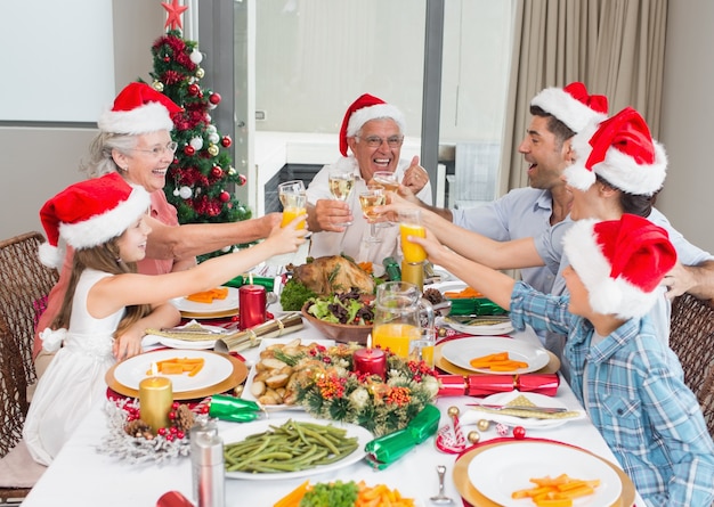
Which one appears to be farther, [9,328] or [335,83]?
[335,83]

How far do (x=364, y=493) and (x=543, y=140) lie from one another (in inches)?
79.1

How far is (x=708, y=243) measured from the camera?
3914mm

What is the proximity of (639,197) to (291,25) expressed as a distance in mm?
3368

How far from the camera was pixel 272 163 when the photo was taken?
5.30m

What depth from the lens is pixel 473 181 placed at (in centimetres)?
511

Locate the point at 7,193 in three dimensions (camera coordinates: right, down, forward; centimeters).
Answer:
(-209, -36, 483)

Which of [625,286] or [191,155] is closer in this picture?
[625,286]

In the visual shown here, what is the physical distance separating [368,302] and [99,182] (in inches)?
32.0

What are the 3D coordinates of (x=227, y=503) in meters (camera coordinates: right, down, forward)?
(-0.21, 0.41, 1.32)

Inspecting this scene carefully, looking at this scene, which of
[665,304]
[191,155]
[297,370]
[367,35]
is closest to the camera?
[297,370]

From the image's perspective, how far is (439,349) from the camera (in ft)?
6.88

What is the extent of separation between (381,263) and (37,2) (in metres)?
2.87

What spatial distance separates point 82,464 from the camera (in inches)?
57.0

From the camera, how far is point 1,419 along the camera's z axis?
228 cm

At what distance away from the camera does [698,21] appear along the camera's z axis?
4047mm

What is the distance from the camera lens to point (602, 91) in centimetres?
463

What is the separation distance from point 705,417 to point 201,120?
2.96 metres

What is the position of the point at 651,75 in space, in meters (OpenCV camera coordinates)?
(1.63, -0.98, 4.46)

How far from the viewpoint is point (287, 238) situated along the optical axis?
217 centimetres

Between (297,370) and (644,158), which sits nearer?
(297,370)

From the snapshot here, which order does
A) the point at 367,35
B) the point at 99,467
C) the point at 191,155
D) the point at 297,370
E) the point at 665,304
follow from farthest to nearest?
the point at 367,35, the point at 191,155, the point at 665,304, the point at 297,370, the point at 99,467

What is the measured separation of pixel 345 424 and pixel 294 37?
3.94 meters
